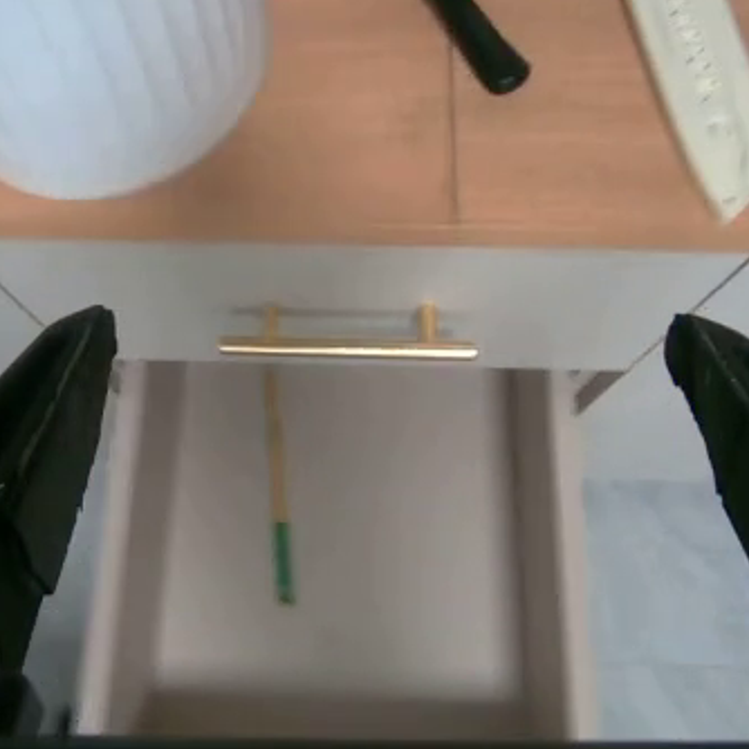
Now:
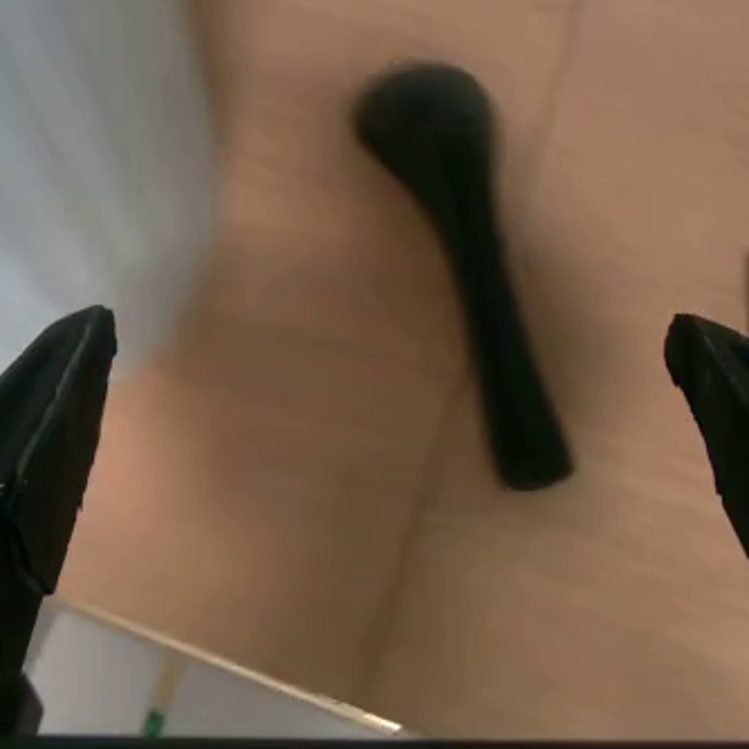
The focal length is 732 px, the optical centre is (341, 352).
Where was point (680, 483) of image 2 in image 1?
[592, 69]
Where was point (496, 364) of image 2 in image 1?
[462, 27]
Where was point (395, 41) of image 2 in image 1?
out of view
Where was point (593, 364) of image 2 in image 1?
[519, 23]
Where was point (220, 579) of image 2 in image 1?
[343, 188]
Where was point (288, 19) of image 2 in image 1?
out of view
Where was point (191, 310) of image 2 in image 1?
[264, 55]
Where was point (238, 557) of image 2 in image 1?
[348, 175]
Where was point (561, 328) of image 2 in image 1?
[494, 8]
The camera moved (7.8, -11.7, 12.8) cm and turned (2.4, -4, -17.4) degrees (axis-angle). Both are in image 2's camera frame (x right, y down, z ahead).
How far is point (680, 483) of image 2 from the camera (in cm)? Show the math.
Same point in image 1: (592, 69)
Lens distortion: small
Without the rotation = (592, 69) rotated by (-2.4, 4, 17.4) degrees = (717, 192)
Parallax in y = 192 - 483 = -291 px
Pixels from centre = 192 - 352 = -160 px
Depth = (focal length * move down - pixels from centre * move ahead) / parallax = (732 * (-11.7) - (-160) * 12.8) / (-291) = (-8564.4 - (-2048)) / (-291) = -6516.4 / (-291) = 22.4 cm
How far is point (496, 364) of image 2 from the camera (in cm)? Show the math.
Same point in image 1: (462, 27)
Lens distortion: small
Without the rotation = (462, 27) rotated by (-2.4, 4, 17.4) degrees = (600, 115)
Parallax in y = 115 - 364 = -249 px
Pixels from centre = 115 - 352 = -237 px
Depth = (focal length * move down - pixels from centre * move ahead) / parallax = (732 * (-11.7) - (-237) * 12.8) / (-249) = (-8564.4 - (-3033.6)) / (-249) = -5530.8 / (-249) = 22.2 cm
